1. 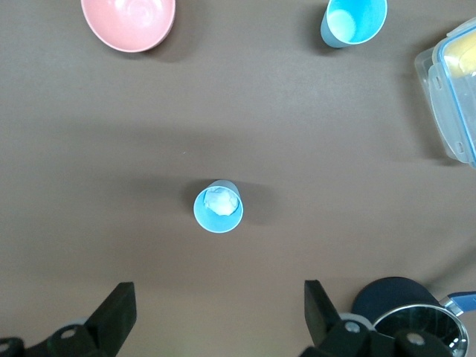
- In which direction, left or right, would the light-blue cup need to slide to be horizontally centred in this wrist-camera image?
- Left.
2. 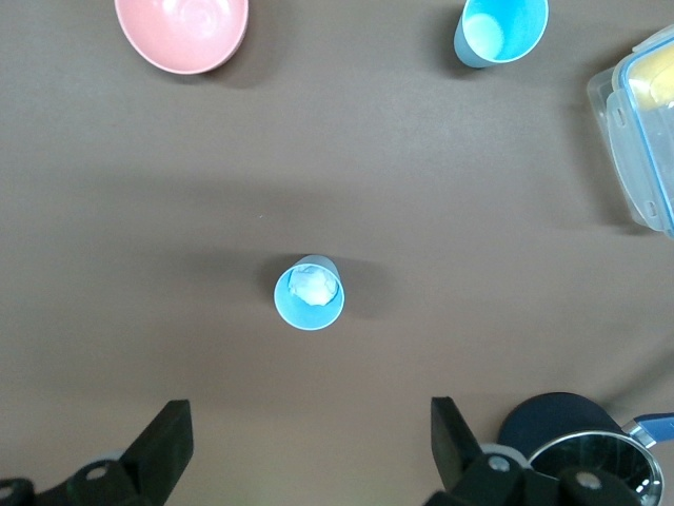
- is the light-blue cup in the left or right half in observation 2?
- Right.
